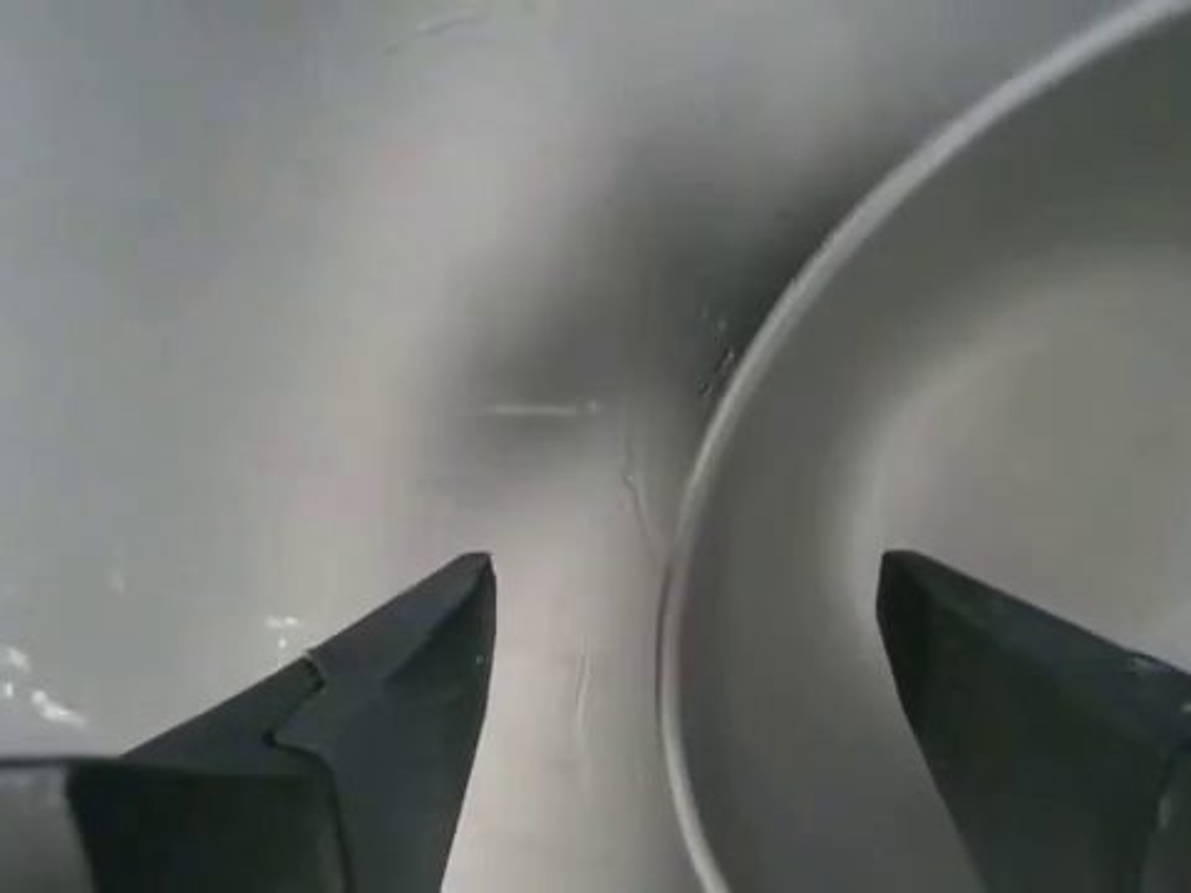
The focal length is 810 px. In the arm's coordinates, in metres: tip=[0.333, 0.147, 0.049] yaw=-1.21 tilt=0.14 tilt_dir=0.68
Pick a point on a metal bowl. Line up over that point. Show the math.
Metal bowl: at (1070, 388)
Where the gripper would land: (686, 504)
Gap right in the picture ≈ 0.066 m
Gap up in the picture ≈ 0.024 m
Picture right, in the arm's axes = (cos(yaw), sin(yaw)) = (cos(-1.21), sin(-1.21)) = (0.353, -0.936)
Picture up, in the arm's axes = (-sin(yaw), cos(yaw)) = (0.936, 0.353)
Move = gap right · picture right + gap up · picture up = 0.066 · (0.353, -0.936) + 0.024 · (0.936, 0.353) = (0.046, -0.053) m
Target = tip + move = (0.333, 0.147) + (0.046, -0.053) = (0.379, 0.094) m
Distance to move = √(0.046² + (-0.053)²) = 0.070 m
Lined up before the move (within 0.02 m)? 0.070 ≥ 0.02, so no
